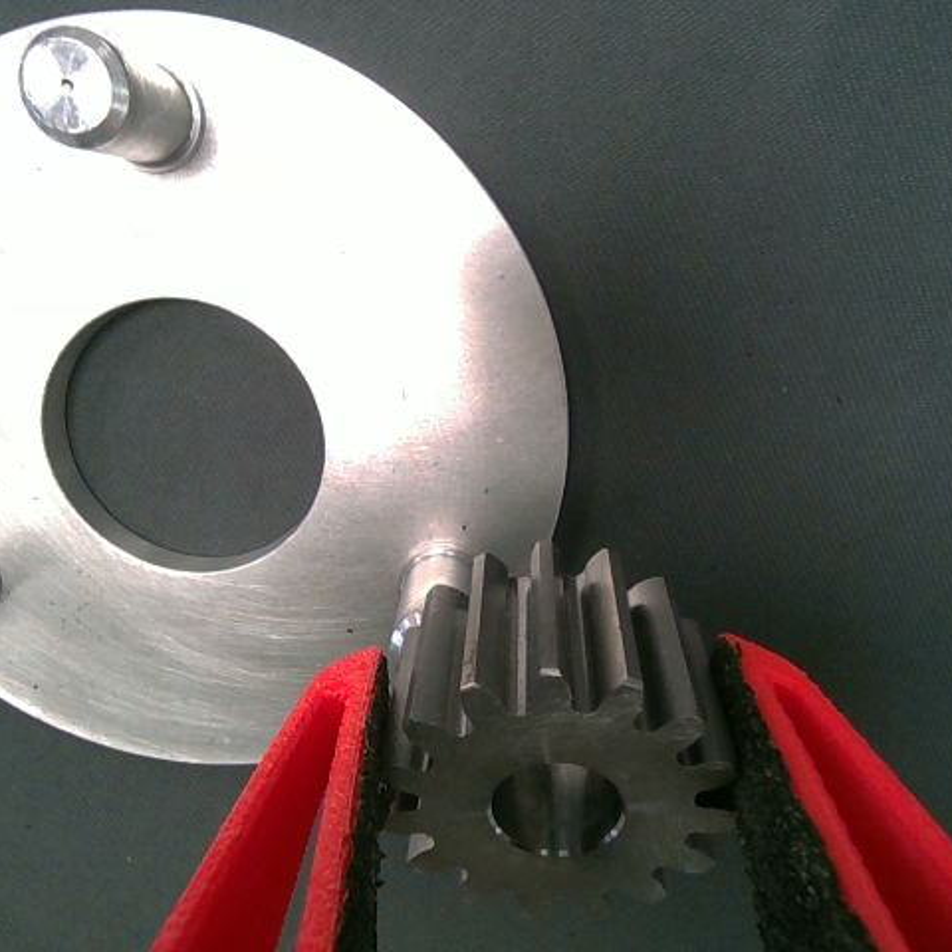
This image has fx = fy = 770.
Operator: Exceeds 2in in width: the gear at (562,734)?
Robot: No
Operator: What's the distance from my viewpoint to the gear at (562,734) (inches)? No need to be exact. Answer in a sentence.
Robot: The estimated depth of the gear at (562,734) from the camera is 3in.
